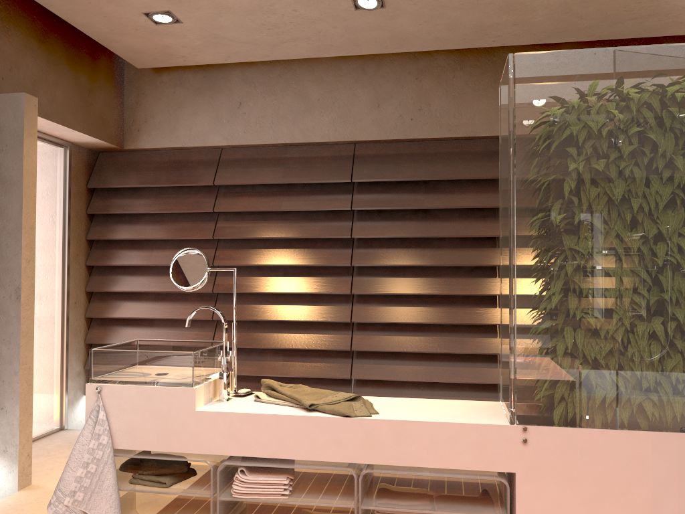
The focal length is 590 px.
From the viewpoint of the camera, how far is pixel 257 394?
224 centimetres

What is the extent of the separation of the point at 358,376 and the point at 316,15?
2247 mm

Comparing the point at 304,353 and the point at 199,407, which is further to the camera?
the point at 304,353

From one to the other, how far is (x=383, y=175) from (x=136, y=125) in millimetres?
1881

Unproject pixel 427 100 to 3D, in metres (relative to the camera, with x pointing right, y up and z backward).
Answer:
(0.58, 1.05, -4.00)

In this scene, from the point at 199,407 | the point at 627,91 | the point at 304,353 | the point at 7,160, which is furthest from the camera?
the point at 304,353

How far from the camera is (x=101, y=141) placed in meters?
4.13

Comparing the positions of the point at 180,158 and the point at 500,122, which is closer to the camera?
the point at 500,122

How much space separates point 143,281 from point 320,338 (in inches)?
53.7

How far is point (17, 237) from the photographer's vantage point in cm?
299

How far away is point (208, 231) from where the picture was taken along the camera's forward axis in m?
4.19

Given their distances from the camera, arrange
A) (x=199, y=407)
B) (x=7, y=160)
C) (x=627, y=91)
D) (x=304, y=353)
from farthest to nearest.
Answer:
(x=304, y=353) > (x=7, y=160) > (x=199, y=407) > (x=627, y=91)

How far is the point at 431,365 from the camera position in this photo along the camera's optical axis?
154 inches

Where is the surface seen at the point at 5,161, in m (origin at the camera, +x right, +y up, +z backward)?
(-1.71, 0.48, -3.01)

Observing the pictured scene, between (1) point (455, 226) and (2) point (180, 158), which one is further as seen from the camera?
(2) point (180, 158)

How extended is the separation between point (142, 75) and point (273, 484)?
3.38 m

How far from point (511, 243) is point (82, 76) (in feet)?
10.5

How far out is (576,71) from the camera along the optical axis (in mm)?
1890

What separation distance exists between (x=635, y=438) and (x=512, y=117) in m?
1.08

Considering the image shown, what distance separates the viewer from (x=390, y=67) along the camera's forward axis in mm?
4051

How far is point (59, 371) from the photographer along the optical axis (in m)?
4.10

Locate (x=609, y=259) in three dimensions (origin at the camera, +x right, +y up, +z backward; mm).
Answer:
(835, -7, -1858)

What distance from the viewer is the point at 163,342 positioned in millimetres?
2476
